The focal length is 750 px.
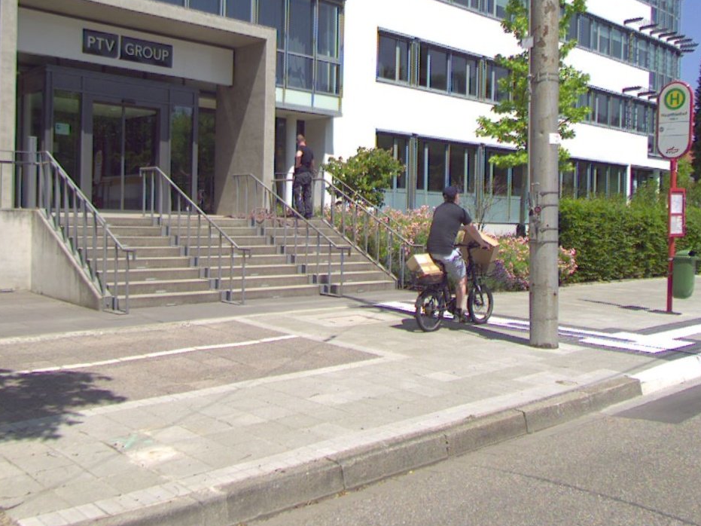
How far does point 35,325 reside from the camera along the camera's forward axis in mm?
8532

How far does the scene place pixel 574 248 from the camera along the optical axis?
53.9 ft

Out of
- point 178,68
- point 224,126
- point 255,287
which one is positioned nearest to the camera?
point 255,287

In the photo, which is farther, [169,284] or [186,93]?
[186,93]

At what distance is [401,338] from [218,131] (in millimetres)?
11046

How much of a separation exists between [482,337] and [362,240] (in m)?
6.53

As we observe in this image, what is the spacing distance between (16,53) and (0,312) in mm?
7786

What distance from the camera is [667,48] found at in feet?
128

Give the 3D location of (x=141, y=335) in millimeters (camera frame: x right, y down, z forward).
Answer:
(-2358, 788, 8302)

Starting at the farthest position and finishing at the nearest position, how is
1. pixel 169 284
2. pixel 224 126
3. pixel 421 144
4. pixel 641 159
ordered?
pixel 641 159 → pixel 421 144 → pixel 224 126 → pixel 169 284

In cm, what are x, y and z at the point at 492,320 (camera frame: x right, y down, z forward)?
(190, 74, 1040)

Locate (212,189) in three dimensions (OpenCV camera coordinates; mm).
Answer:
(-3555, -1807, 18853)

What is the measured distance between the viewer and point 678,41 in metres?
39.2

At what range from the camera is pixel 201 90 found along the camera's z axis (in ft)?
59.5

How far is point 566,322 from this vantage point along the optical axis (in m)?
10.5

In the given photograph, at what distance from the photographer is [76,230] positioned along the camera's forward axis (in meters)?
10.9

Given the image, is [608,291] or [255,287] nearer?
[255,287]

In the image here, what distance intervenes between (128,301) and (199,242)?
2.53 m

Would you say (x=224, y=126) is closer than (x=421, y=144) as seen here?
Yes

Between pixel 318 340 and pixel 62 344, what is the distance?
2.77 m

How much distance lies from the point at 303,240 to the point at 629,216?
8255mm

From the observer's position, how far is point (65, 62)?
15.7 meters

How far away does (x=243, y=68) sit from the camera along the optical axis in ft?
57.6
